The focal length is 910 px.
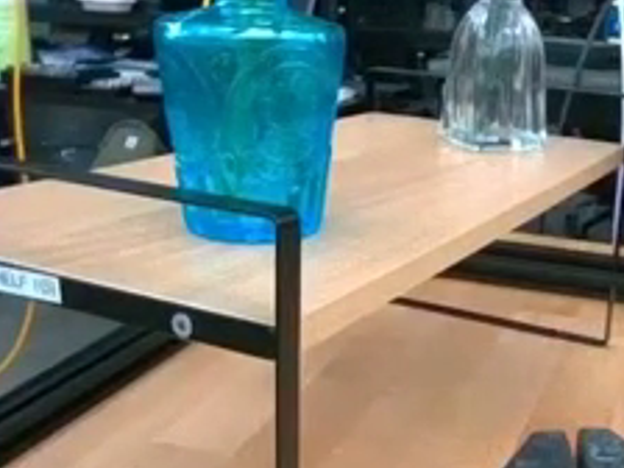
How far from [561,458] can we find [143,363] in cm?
53.8

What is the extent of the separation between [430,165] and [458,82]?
0.08 m

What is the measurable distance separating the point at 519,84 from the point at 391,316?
227 millimetres

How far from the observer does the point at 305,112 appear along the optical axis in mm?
341

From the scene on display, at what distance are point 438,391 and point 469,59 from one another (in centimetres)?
20.8

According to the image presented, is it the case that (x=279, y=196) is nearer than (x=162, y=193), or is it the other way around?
(x=162, y=193)

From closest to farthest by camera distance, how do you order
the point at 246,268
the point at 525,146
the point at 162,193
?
the point at 162,193, the point at 246,268, the point at 525,146

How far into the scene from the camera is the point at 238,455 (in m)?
0.49

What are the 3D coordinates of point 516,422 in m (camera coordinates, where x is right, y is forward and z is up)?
(0.124, 0.527, -0.113)

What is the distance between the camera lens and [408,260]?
338mm

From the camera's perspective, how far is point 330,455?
49.1 cm

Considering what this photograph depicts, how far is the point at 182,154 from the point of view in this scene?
35.4cm

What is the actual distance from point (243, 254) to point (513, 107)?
0.27 metres

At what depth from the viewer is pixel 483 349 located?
25.07 inches

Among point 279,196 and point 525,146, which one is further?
point 525,146

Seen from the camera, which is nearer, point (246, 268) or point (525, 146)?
point (246, 268)

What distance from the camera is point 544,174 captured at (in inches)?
19.58

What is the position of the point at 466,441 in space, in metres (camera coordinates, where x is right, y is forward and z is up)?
(0.089, 0.505, -0.119)

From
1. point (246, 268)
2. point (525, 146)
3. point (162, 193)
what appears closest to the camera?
point (162, 193)

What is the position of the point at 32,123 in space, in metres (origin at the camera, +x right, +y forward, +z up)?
(-0.678, 2.416, 0.265)

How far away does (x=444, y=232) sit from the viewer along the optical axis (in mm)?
379

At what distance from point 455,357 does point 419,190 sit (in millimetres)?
204

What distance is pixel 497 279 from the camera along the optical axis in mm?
780
